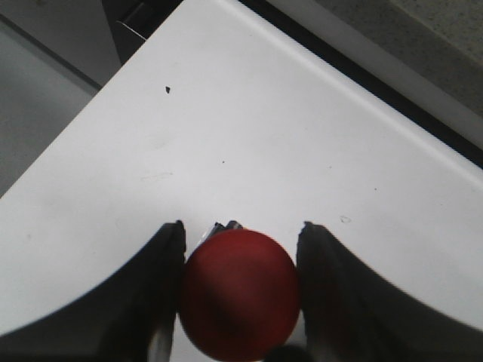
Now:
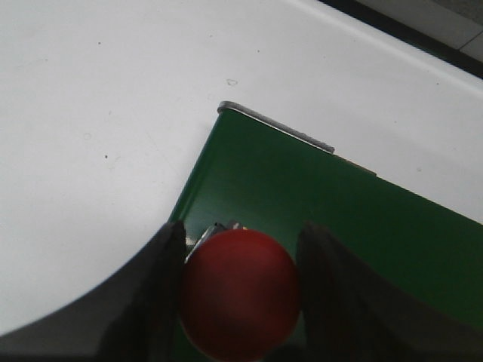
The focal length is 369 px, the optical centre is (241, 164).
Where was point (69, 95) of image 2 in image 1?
[188, 216]
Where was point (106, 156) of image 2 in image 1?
hidden
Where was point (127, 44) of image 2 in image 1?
[249, 167]
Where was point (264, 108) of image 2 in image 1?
[376, 255]
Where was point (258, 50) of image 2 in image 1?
[376, 189]
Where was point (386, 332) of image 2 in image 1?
on the gripper
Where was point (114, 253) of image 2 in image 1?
out of view
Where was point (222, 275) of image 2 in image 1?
moved
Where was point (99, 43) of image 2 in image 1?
[222, 163]
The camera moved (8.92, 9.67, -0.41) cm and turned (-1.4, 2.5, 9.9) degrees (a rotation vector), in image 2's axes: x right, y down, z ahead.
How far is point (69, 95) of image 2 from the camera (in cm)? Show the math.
Match in image 1: (188, 216)
Lens distortion: small
Without the rotation = (188, 216) rotated by (1.4, -2.5, -9.9) degrees = (181, 217)
Disparity in y = 217 - 95 = 122 px
Pixels from centre = 217 - 164 = 53 px
Depth = (focal length * move down - pixels from centre * move ahead) / disparity = (369 * 9.67 - 53 * (-0.41)) / 122 = (3568.23 - (-21.73)) / 122 = 3589.96 / 122 = 29.4 cm
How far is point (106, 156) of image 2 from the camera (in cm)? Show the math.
Match in image 1: hidden, so can't triangulate
Depth by eye ~ 29.0 cm
